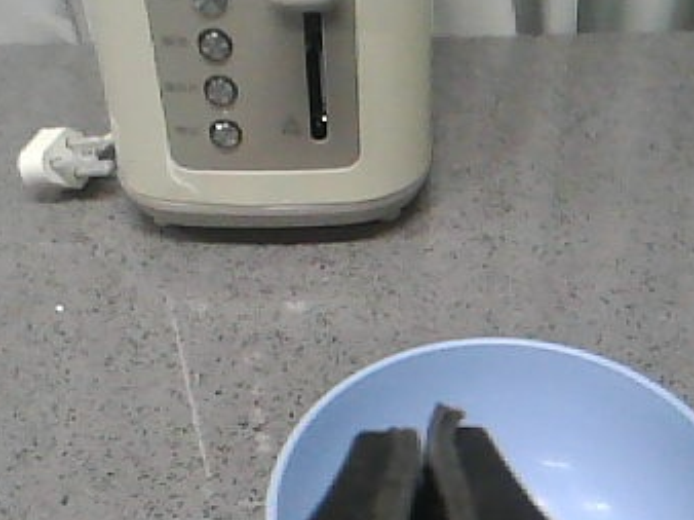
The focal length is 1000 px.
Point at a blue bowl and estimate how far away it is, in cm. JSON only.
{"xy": [623, 473], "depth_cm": 32.7}
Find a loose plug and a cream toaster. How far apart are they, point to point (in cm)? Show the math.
Loose plug: at (58, 161), depth ≈ 49.7 cm
Cream toaster: at (255, 21), depth ≈ 40.6 cm
Offset across the image ≈ 12.1 cm
Depth offset = 49.7 − 40.6 = 9.1 cm
Distance = √(offset across the image² + depth offset²) = √(12.1² + 9.1²) = 15.1 cm
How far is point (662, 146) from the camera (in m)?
0.556
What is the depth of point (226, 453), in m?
0.370
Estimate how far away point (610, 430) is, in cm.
32.9
